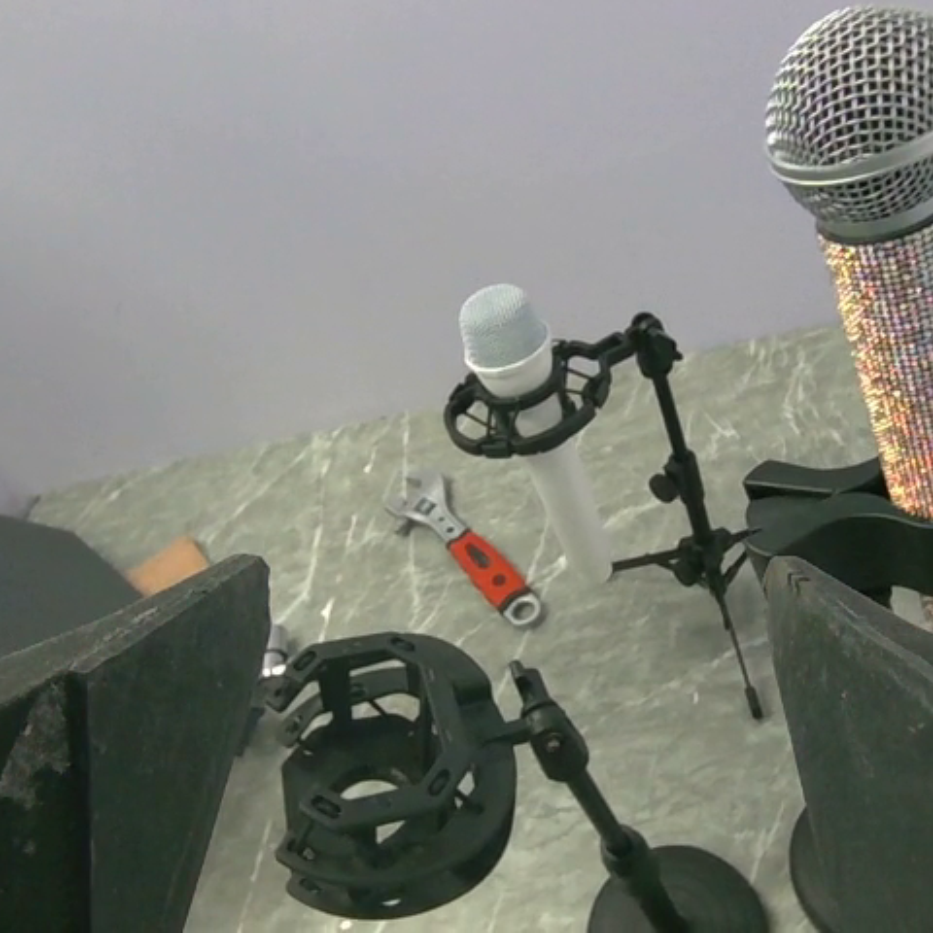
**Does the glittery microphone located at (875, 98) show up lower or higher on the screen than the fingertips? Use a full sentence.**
The glittery microphone located at (875, 98) is higher in the image.

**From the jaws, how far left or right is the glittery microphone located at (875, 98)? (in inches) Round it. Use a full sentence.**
The TCP must translate sideways to align with the glittery microphone located at (875, 98), by 3in to the right.

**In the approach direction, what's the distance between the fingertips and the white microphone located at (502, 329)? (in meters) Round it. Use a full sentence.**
The white microphone located at (502, 329) lies ahead of the gripper tips, along the gripper axis, by 0.26m.

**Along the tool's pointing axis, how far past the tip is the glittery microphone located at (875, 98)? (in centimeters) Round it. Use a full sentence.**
Depth-wise, along the approach, the glittery microphone located at (875, 98) lies in front of the fingers by 11cm.

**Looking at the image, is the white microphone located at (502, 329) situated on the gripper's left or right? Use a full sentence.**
The white microphone located at (502, 329) is positioned to the gripper's left.

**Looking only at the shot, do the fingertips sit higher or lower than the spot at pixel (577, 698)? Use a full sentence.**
In the shot, the fingertips appear higher than the spot at pixel (577, 698).

